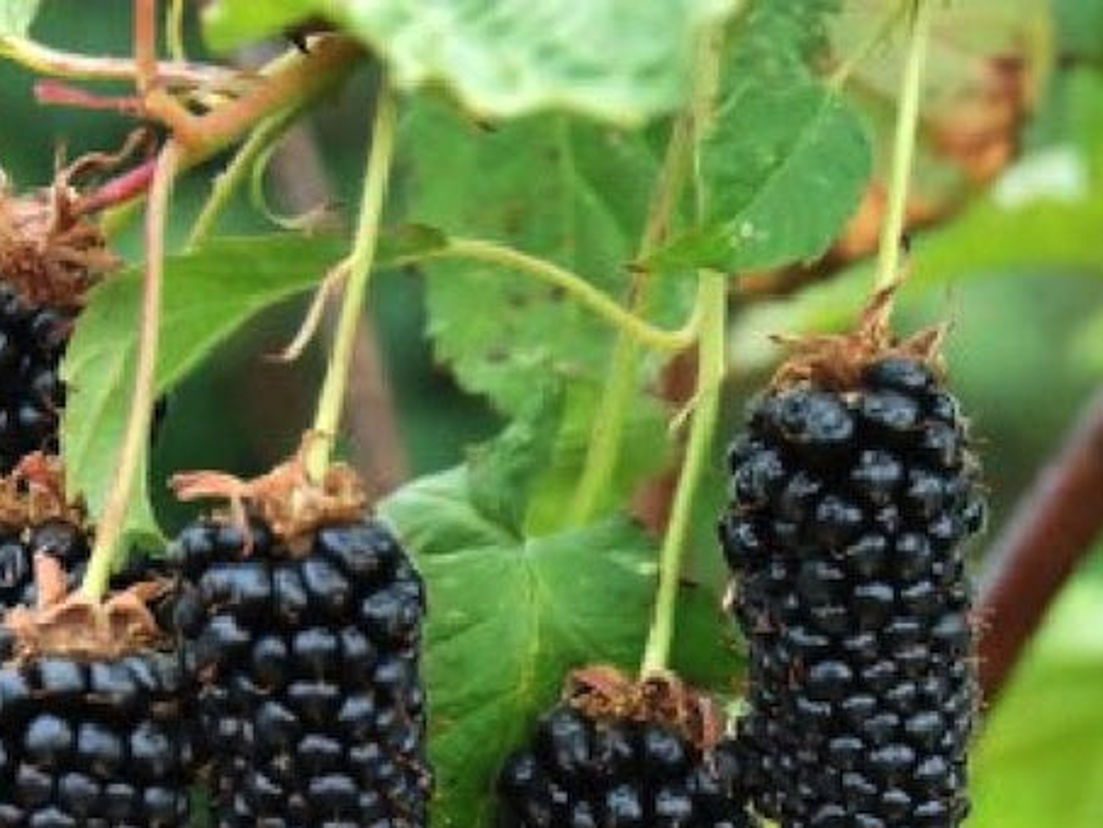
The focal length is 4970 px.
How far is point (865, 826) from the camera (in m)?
0.36
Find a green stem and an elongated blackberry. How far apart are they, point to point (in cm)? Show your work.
Green stem: at (140, 388), depth ~ 35.7 cm
Elongated blackberry: at (305, 775), depth ~ 35.3 cm
Offset in the image plane ~ 3.0 cm
Depth offset = 35.7 - 35.3 = 0.4 cm
Distance = sqrt(offset in the image plane**2 + depth offset**2) = sqrt(3.0**2 + 0.4**2) = 3.0 cm
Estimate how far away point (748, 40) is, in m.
0.39
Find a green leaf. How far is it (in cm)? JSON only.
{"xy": [473, 729], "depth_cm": 39.1}
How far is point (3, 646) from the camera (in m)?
0.36
